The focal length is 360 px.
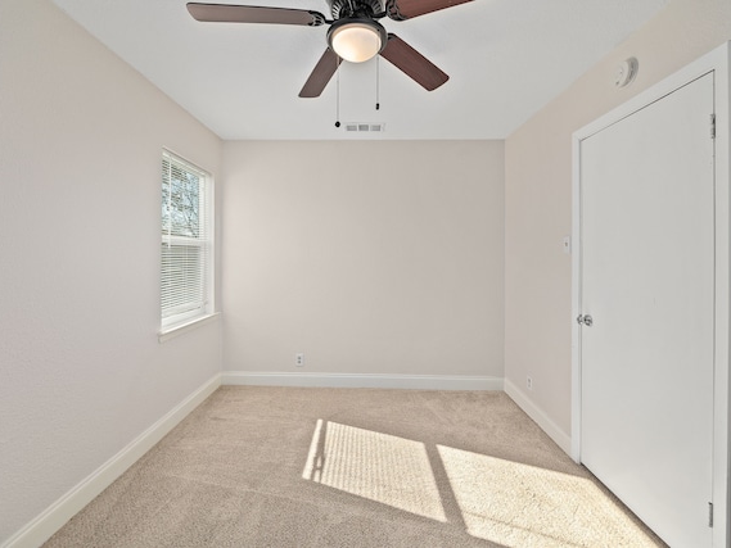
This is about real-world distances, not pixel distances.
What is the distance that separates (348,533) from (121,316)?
5.81ft

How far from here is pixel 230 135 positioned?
343cm

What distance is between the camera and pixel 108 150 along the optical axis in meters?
2.02

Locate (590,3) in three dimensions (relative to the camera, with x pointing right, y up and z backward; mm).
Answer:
(1040, 1255, -1658)

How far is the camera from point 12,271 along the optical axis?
1.48 meters

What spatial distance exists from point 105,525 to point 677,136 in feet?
10.5

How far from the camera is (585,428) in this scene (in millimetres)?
2239

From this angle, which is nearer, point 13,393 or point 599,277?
point 13,393

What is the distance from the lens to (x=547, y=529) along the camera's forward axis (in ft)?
5.70

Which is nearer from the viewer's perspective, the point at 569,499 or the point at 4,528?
the point at 4,528

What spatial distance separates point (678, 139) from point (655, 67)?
0.42 meters

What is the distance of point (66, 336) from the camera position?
1747mm

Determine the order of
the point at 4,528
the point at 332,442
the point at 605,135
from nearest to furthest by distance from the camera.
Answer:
the point at 4,528, the point at 605,135, the point at 332,442

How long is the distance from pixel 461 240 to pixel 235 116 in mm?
2347

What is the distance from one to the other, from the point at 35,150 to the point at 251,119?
1712 millimetres

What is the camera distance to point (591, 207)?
217cm

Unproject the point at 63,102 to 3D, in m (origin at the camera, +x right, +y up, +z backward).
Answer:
(-1.47, 0.84, -1.72)

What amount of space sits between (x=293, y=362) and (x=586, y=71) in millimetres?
3330

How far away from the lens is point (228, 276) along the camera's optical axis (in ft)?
11.8

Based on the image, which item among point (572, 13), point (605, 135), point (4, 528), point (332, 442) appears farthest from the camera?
point (332, 442)

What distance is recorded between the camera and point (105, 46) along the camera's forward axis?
198cm

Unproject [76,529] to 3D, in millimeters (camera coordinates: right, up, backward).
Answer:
(-1380, -1220, -1684)

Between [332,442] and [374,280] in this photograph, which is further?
[374,280]
